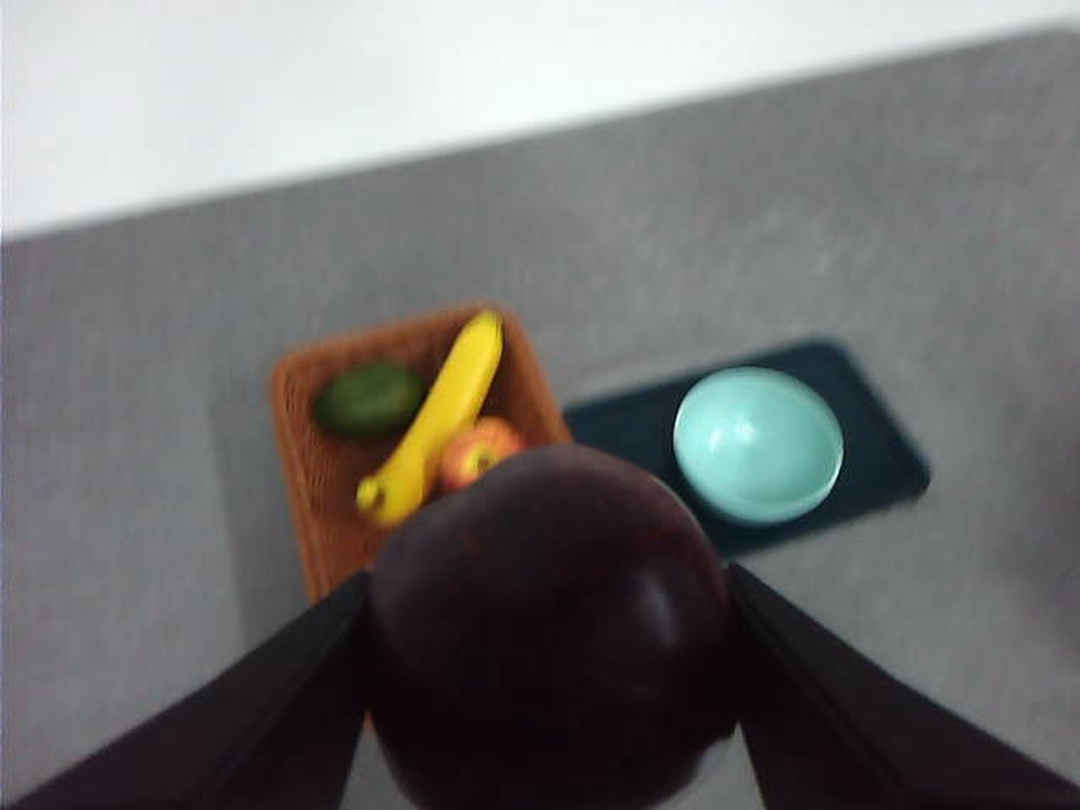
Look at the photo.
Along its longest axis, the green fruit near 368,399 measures 8.7 centimeters.
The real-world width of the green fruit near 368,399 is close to 5.3 centimeters.
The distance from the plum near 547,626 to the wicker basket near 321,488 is 49.2 centimeters.
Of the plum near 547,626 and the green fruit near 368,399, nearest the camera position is the plum.
